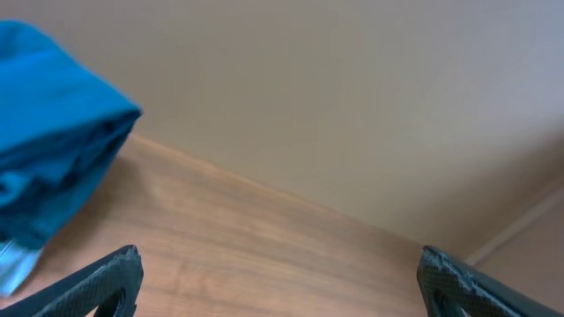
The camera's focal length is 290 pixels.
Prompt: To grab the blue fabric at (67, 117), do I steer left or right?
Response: Confirmed: left.

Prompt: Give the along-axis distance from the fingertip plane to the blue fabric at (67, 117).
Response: 0.216 m ahead.

